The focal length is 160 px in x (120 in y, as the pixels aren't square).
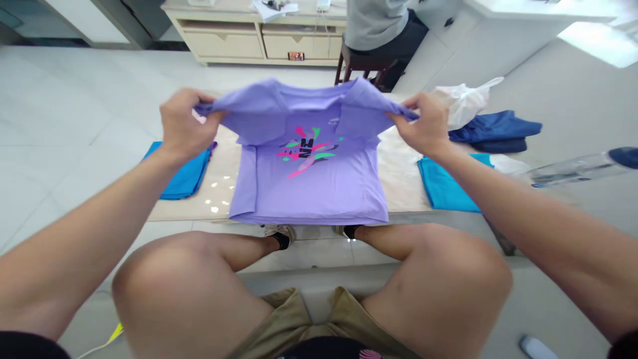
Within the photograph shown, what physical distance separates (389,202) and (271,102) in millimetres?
431

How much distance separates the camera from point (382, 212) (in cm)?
42.3

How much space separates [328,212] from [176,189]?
0.410m

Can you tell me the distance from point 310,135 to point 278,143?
112mm

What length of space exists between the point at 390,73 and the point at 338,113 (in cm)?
97.3

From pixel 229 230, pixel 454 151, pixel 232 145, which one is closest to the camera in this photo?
pixel 454 151

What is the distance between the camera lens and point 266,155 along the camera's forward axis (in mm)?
509

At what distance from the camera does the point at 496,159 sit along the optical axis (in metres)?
0.540

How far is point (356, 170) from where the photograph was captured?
1.619 feet

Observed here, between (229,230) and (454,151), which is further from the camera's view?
(229,230)

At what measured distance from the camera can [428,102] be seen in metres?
0.251

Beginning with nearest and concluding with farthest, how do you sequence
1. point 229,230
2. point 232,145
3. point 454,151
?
point 454,151, point 232,145, point 229,230

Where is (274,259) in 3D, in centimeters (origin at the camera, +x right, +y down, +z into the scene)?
(-20.5, 51.3, 75.5)

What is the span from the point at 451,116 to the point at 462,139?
0.408ft

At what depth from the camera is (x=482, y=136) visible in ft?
1.759

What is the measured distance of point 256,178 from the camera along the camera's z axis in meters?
0.465

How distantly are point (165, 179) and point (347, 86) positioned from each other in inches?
14.72

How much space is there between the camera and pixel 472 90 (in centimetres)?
48.8

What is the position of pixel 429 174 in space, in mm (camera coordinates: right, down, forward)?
(350, -24, 481)

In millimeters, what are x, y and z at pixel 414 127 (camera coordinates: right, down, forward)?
(176, -127, 280)

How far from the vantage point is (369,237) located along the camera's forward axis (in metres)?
0.503
